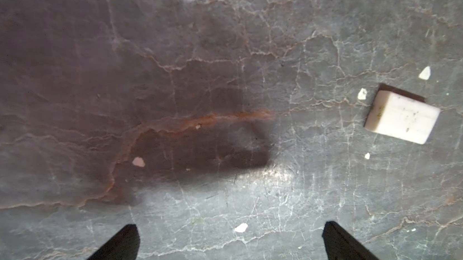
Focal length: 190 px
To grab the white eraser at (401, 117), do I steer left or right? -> right
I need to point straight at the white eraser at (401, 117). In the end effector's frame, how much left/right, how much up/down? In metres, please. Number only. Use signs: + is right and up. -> 0.109, 0.038
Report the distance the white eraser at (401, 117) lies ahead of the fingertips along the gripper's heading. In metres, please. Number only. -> 0.047
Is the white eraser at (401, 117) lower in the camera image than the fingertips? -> no
